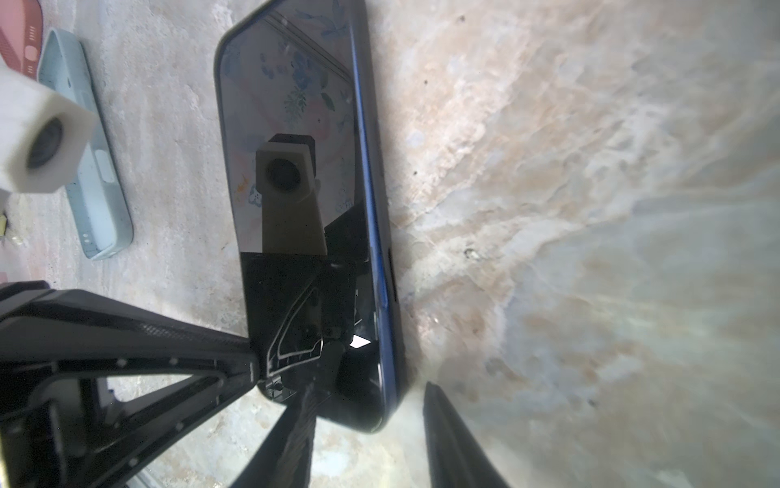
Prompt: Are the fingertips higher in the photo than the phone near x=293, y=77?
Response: No.

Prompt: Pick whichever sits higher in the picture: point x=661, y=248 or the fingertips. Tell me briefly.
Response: Point x=661, y=248 is higher in the picture.

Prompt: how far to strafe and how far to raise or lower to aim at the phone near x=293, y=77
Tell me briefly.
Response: 2.7cm left and 9.4cm up, then it's aligned.

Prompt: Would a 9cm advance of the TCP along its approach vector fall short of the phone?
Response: No

